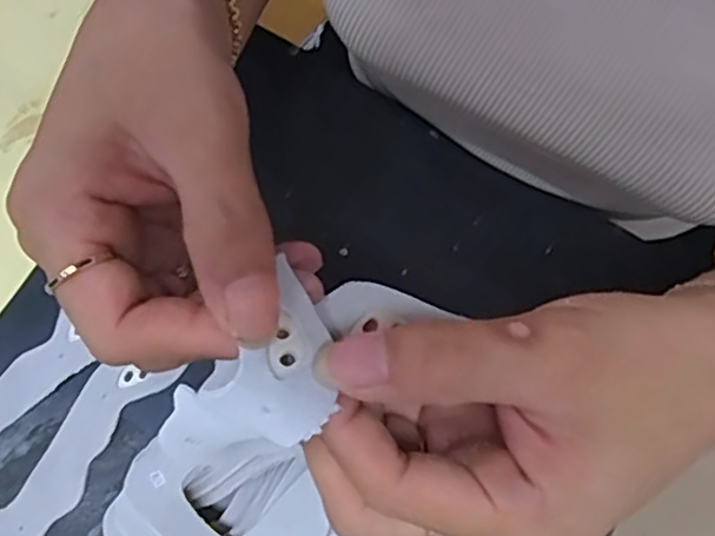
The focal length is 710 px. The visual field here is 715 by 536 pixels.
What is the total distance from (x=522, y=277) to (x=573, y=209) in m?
0.047

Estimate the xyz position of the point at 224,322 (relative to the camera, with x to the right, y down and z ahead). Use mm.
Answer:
(-32, 13, 164)

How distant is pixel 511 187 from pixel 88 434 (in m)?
0.244

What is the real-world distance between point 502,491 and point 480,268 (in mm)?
202

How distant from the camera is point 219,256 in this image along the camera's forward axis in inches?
6.37

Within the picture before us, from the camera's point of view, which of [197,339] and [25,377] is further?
[25,377]

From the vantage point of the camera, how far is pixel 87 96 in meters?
0.176

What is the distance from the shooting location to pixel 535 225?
0.372 meters

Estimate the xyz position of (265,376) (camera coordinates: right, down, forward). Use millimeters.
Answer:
(-22, 26, 163)

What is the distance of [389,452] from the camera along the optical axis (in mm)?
171

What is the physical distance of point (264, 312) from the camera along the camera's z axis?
0.166 metres

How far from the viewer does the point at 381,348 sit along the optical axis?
0.553ft

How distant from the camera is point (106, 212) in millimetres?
169

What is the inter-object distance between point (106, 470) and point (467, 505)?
0.678 ft

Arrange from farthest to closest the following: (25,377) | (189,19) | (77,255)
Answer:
(25,377) > (189,19) > (77,255)

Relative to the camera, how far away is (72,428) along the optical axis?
314mm

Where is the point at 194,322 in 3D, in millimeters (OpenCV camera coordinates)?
(-40, 14, 169)

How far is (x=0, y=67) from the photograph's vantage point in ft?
1.302

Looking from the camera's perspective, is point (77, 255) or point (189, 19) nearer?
point (77, 255)

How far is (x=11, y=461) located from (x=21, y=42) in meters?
0.245

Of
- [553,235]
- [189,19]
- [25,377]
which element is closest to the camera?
[189,19]

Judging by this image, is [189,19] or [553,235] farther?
[553,235]
